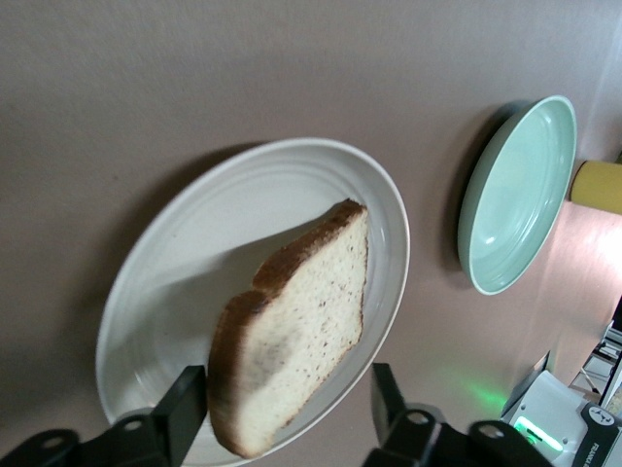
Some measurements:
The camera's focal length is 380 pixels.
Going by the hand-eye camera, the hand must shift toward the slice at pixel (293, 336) up.
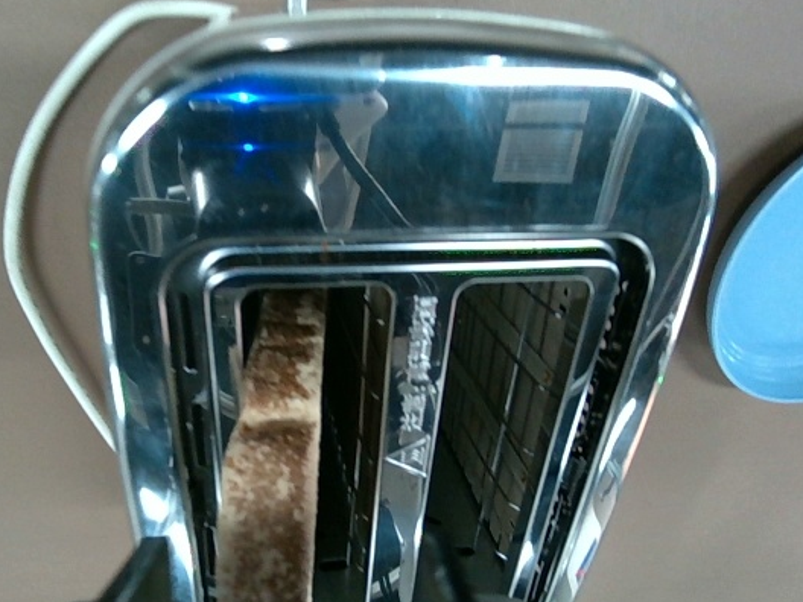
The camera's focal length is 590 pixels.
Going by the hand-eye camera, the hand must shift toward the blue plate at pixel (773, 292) up.
